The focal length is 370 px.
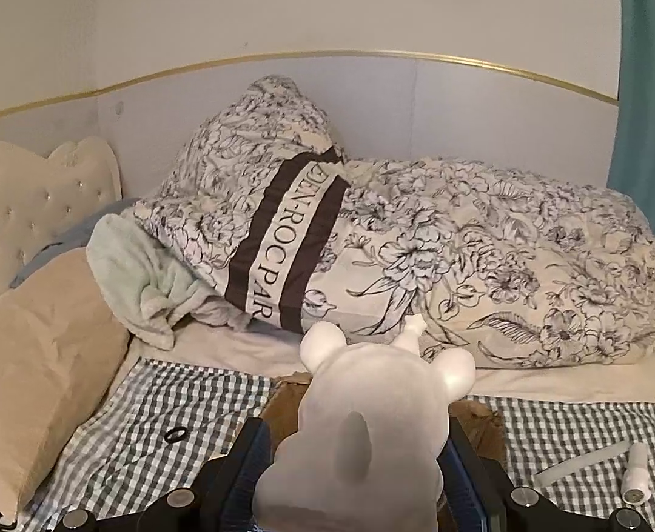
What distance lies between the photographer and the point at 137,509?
0.346m

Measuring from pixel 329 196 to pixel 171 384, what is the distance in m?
0.409

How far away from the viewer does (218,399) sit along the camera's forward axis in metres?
0.529

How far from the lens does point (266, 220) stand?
1.964 feet

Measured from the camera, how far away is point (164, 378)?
567 millimetres

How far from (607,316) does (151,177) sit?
5.410 feet

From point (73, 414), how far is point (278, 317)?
0.362m

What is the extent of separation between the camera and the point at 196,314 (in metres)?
0.714

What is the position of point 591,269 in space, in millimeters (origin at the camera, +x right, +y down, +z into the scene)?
(533, -15, 628)

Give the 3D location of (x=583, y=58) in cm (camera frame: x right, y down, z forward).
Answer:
(83.6, -76.7, 91.2)

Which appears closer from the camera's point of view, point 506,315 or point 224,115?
point 506,315

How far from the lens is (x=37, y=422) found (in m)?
0.359

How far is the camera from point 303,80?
1197 millimetres

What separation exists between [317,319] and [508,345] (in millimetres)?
315

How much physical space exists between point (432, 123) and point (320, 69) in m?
0.421

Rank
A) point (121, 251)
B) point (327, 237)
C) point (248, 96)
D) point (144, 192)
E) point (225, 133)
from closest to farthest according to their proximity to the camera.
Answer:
point (327, 237)
point (121, 251)
point (225, 133)
point (248, 96)
point (144, 192)

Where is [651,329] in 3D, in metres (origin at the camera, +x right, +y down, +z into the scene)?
(0.663, 0.095, 0.548)

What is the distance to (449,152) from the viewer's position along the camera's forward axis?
1.187 metres

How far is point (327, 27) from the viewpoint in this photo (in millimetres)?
1103

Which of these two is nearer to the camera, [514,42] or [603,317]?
[603,317]

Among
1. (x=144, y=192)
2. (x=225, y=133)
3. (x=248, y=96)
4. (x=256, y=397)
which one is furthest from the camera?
(x=144, y=192)

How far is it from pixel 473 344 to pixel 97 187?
4.975ft

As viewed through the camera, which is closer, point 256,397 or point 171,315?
point 256,397
